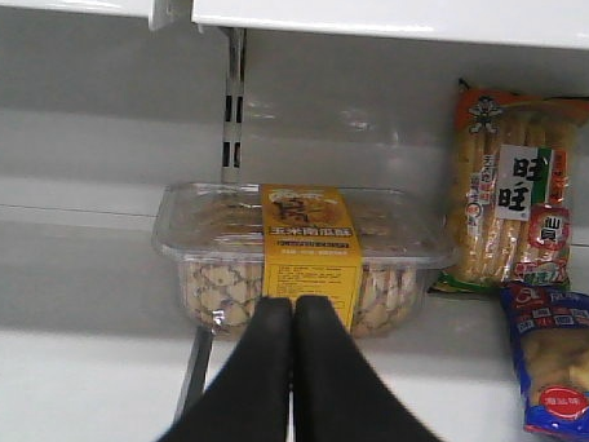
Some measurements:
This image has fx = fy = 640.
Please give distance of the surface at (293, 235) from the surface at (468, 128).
Looks like 23.0 cm.
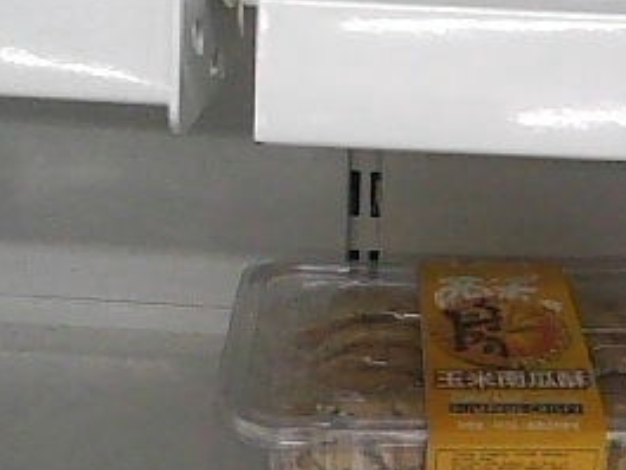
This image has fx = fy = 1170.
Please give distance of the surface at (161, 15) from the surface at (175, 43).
Looks like 0.7 cm.
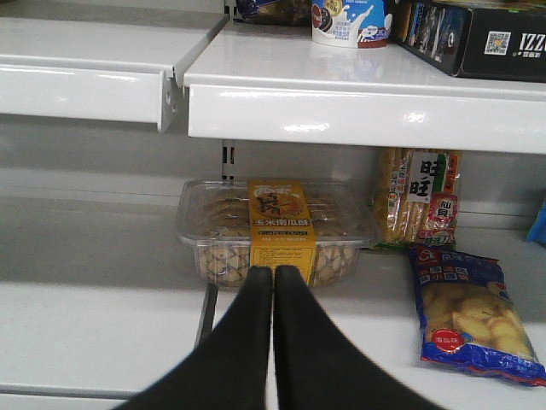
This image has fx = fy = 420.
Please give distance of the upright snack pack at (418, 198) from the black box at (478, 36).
Looks like 36.3 cm.
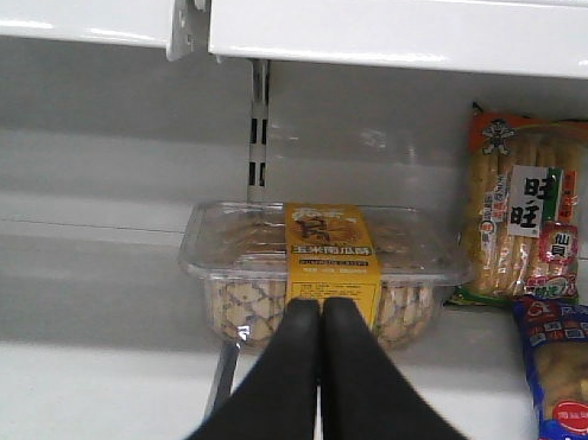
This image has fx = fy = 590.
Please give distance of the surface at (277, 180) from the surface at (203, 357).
Looks like 22.7 cm.
